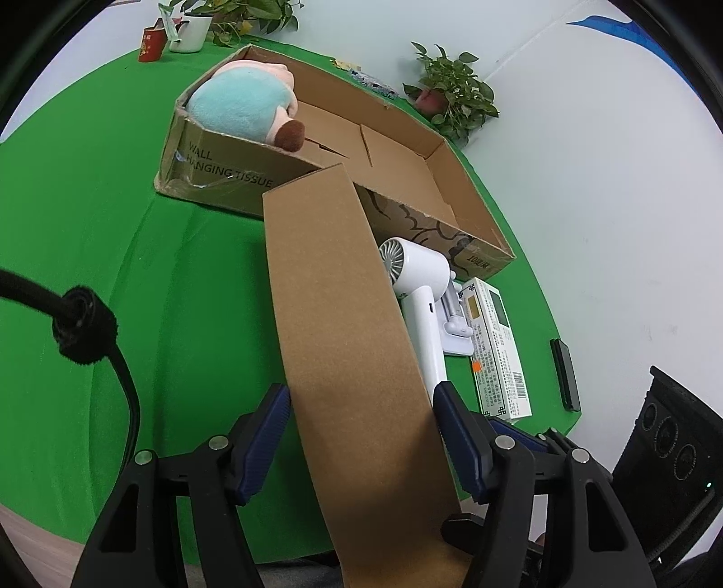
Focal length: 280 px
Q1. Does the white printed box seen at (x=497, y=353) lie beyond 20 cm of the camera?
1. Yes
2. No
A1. 1

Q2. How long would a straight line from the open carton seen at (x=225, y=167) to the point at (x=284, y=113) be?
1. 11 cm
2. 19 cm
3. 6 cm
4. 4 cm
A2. 3

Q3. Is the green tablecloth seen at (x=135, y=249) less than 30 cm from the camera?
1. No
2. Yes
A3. 2

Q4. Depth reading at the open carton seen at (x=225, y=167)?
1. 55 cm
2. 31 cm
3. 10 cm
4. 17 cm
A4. 4

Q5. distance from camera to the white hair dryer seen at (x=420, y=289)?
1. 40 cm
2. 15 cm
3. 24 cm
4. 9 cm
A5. 3

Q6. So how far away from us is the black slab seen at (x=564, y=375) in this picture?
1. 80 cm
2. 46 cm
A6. 2

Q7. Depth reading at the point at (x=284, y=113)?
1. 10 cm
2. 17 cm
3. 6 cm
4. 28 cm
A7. 2

